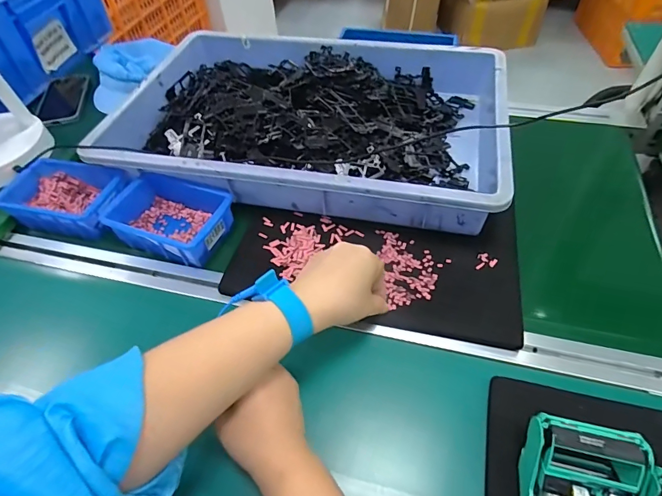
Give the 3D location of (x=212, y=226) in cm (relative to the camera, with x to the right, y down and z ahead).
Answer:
(-14.4, -2.6, 47.4)

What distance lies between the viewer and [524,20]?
1.889m

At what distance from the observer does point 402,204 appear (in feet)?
1.586

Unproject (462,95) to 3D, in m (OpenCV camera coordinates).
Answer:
(0.224, -0.259, 0.666)

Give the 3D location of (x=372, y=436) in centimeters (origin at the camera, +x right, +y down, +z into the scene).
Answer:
(4.4, 19.9, 41.3)

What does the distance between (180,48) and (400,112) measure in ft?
1.317

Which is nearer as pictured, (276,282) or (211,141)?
(276,282)

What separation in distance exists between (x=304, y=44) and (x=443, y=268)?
0.466 meters

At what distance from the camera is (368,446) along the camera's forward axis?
409 millimetres

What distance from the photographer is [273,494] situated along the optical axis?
294mm

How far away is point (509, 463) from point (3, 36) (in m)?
0.893

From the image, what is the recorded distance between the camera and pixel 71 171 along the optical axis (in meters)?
0.563

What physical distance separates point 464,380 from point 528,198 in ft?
1.949

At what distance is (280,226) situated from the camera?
0.519 m

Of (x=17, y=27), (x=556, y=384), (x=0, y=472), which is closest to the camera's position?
(x=0, y=472)

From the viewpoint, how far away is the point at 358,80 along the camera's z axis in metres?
0.605

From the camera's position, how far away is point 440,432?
412mm

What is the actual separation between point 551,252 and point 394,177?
52.0cm

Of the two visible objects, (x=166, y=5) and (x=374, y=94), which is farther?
(x=166, y=5)

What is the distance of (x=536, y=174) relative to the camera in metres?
0.841

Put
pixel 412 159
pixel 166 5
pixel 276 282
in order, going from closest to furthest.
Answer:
pixel 276 282 < pixel 412 159 < pixel 166 5

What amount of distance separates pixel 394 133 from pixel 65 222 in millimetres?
464

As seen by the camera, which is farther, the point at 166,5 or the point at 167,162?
the point at 166,5
